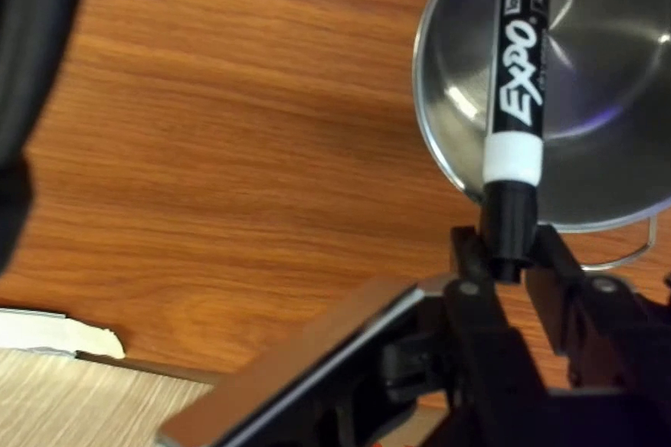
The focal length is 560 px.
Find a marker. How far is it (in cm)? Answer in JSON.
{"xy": [516, 97], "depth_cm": 16.1}
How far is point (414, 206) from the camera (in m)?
0.244
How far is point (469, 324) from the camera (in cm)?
10.8
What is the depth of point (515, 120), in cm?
16.0
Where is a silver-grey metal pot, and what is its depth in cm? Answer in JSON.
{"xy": [666, 4], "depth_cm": 19.7}
